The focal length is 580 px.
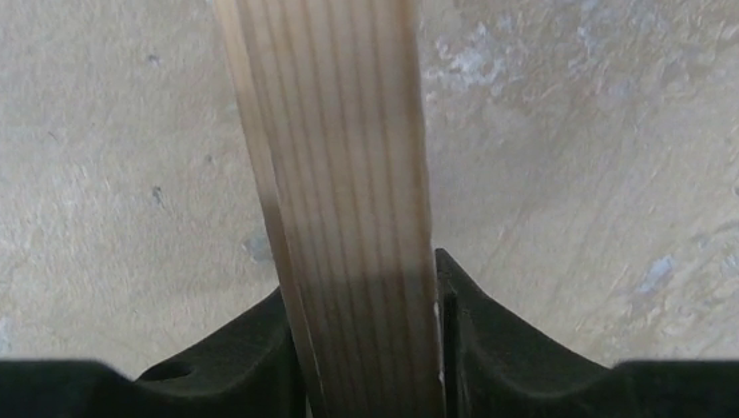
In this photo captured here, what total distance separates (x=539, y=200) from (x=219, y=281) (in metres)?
0.088

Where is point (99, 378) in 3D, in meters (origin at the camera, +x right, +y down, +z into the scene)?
(-0.017, 0.011, 0.037)

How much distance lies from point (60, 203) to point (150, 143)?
0.080ft

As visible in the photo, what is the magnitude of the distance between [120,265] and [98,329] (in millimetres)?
21

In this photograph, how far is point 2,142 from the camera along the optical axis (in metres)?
0.120

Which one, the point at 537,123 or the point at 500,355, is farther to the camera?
the point at 537,123

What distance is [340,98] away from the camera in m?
0.065

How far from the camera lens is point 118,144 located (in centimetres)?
12.6

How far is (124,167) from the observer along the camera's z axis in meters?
0.129

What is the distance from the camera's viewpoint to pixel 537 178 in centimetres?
15.6

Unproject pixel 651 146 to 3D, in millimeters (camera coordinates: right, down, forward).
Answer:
(79, -18, 159)

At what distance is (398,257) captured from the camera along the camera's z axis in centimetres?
7.5

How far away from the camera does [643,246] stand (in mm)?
178

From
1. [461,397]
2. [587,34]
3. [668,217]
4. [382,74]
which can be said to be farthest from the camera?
[668,217]

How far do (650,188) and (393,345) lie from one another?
0.119 metres

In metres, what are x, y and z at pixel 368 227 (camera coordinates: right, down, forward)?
(0.000, 0.002, 0.073)

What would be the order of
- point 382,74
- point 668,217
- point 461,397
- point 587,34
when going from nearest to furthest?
point 382,74 → point 461,397 → point 587,34 → point 668,217

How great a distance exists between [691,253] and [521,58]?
3.81 inches

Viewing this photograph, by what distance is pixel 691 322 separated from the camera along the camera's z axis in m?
0.202

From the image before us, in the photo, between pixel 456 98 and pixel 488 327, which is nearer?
pixel 488 327

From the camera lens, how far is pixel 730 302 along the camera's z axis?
0.661 ft

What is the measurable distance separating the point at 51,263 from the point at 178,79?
0.178ft

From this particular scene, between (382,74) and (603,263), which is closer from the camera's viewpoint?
(382,74)
